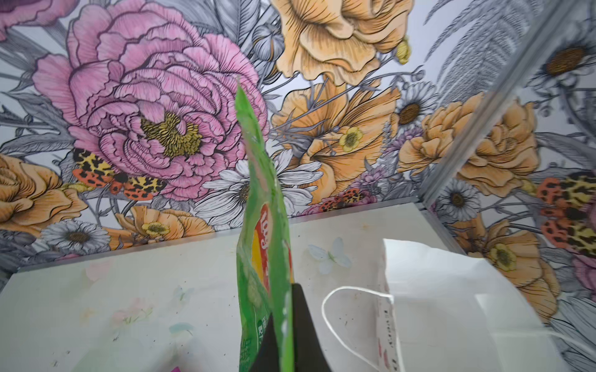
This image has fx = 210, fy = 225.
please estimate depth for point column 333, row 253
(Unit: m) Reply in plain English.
The distance between the lens and point column 333, row 253 is 0.568 m.
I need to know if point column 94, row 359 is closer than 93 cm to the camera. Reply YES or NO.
YES.
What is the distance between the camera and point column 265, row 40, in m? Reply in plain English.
The estimated depth of point column 265, row 40 from the camera is 0.327 m.
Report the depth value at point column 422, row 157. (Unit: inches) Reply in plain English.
Point column 422, row 157 lies at roughly 23.9 in from the camera.
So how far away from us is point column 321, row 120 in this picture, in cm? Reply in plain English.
Point column 321, row 120 is at a depth of 44.4 cm.
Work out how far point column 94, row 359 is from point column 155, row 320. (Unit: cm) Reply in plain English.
Point column 94, row 359 and point column 155, row 320 sit about 10.8 cm from each other.
